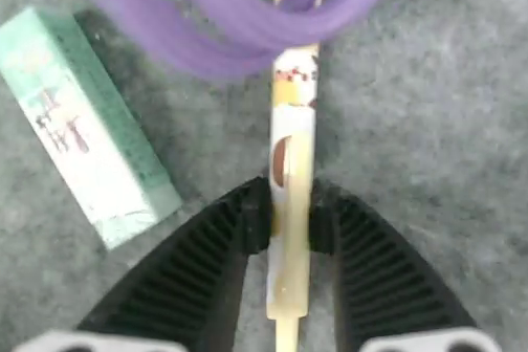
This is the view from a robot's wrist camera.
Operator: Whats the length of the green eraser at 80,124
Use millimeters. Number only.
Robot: 61
